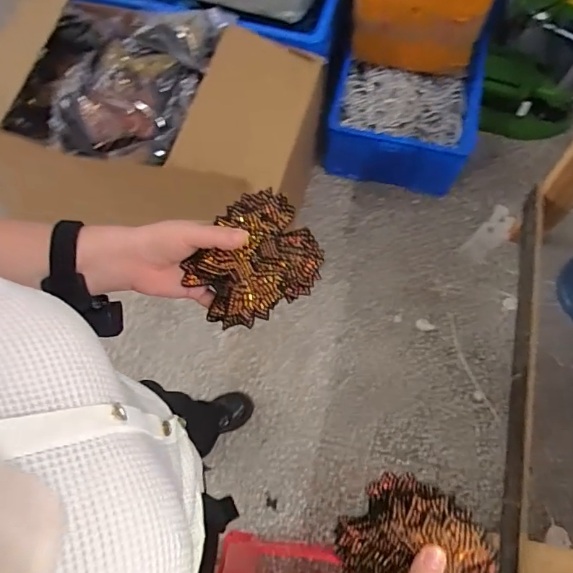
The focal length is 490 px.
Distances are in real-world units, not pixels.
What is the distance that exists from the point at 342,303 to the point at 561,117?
102.0 cm

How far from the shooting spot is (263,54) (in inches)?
51.08

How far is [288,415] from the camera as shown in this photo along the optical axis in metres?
1.308

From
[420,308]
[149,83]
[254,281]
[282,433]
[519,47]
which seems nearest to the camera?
[254,281]

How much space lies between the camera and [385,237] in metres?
1.516

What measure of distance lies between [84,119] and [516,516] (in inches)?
51.14

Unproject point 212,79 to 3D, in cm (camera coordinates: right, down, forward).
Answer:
(-21.0, -59.1, 139.6)

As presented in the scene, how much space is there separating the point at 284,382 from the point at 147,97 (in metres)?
0.802

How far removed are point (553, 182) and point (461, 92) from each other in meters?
0.467

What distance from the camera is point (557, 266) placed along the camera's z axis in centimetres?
149.6

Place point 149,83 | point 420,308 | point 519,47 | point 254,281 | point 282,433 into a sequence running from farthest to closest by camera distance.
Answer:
1. point 519,47
2. point 420,308
3. point 282,433
4. point 149,83
5. point 254,281

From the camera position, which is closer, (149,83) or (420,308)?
(149,83)

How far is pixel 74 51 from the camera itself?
1.331 metres

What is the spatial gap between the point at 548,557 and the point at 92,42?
154.4cm

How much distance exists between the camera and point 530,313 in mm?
1190

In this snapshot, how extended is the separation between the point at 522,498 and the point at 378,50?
4.075 ft

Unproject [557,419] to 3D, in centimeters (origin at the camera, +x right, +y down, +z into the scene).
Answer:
(70.4, 34.6, 127.3)

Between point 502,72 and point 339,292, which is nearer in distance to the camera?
point 339,292

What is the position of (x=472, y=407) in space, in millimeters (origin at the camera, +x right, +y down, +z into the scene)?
(502, 327, 1319)

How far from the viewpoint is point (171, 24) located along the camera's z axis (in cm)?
125.0

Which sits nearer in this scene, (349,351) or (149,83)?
(149,83)

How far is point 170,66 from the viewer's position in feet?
4.032

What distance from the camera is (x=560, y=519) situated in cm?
120.0
